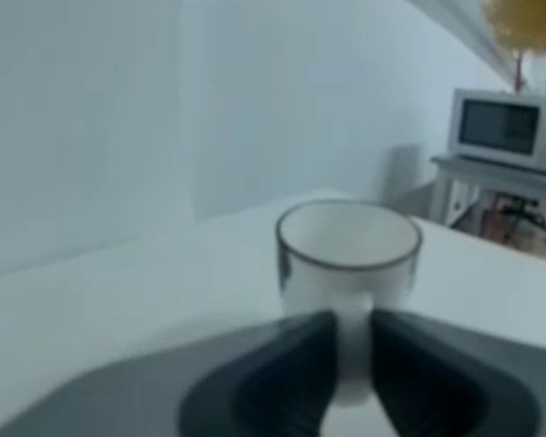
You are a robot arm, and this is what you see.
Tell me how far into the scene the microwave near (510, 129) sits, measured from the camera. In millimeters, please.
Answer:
614 mm.
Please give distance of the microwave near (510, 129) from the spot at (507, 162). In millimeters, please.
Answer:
112 mm.
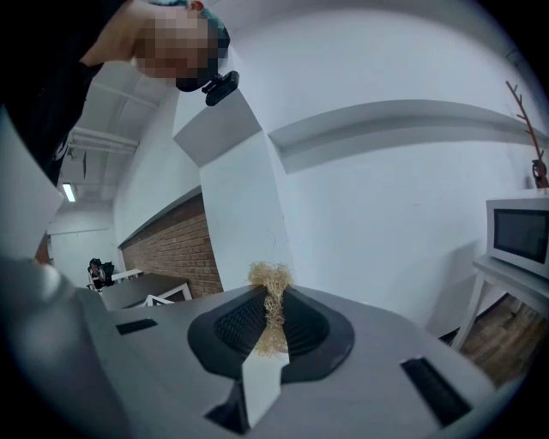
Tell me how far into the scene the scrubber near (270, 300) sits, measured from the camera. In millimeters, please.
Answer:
97 mm.
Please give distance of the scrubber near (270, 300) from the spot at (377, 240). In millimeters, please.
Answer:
607 mm.
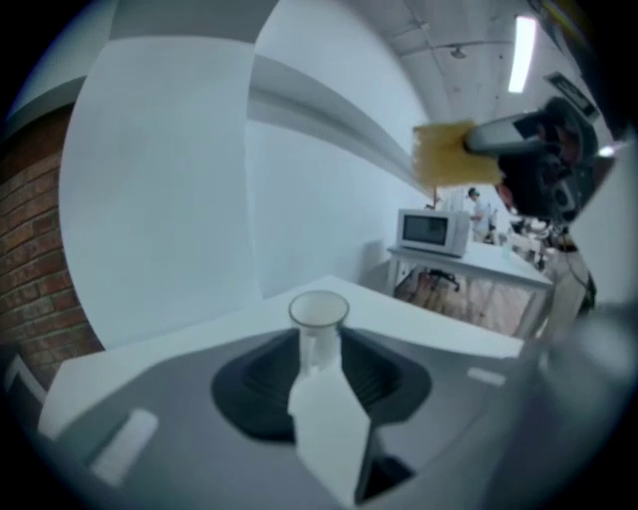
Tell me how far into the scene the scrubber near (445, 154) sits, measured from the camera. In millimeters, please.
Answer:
91 mm.
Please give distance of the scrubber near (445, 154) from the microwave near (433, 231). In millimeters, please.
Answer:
853 mm.
